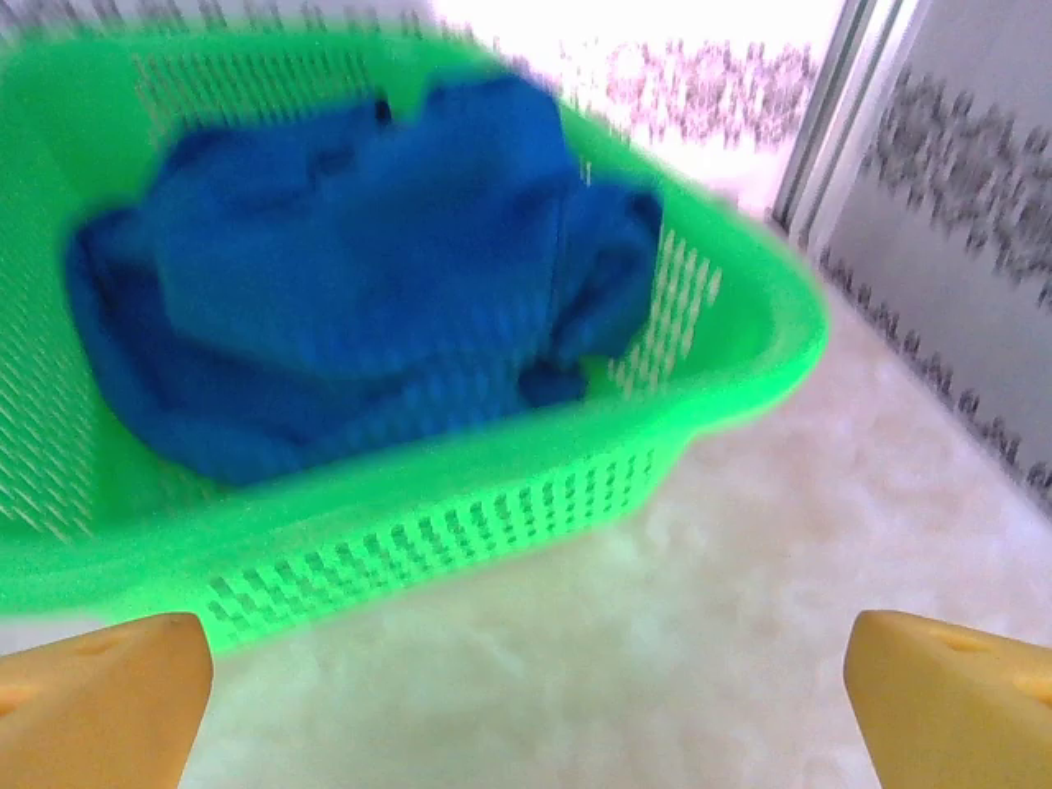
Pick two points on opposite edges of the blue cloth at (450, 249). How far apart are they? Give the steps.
True span ~ 23.3 cm
Edge pixels: (83, 342), (657, 198)
Span in the image = sqrt((657 - 83)**2 + (342 - 198)**2) = 592 px
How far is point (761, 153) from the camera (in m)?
0.500
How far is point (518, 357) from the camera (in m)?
0.219
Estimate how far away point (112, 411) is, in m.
0.247
